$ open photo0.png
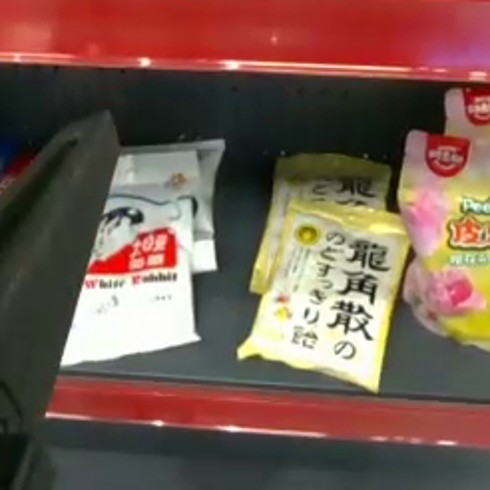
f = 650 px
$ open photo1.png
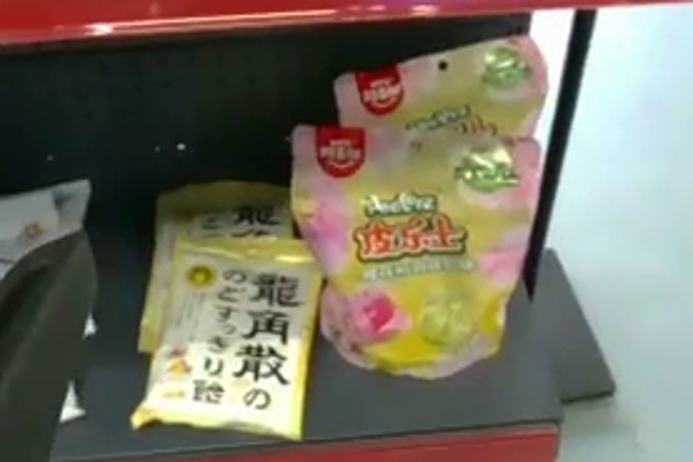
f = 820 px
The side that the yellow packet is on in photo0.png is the right.
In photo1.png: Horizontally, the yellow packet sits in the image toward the left.
